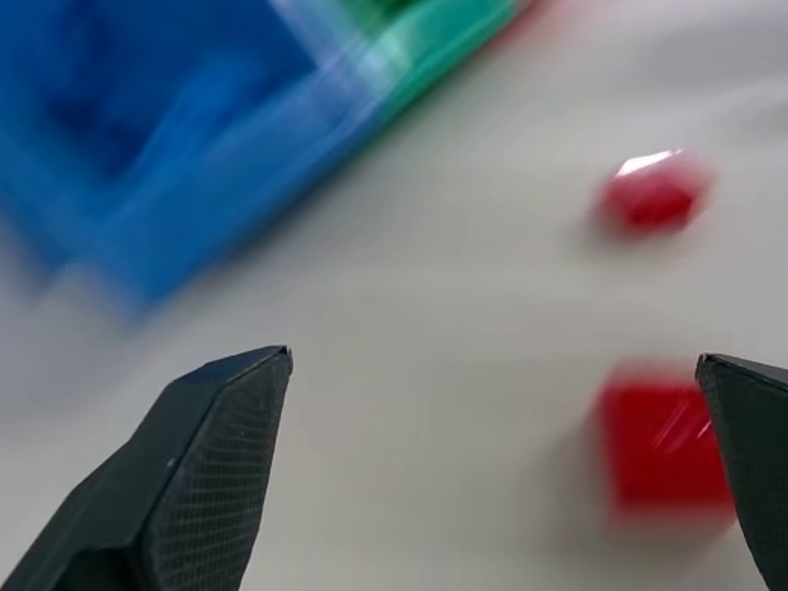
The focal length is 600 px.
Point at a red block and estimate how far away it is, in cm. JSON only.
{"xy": [658, 190], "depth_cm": 22.3}
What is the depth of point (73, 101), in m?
0.25
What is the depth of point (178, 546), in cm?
6.2
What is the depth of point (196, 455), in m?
0.07
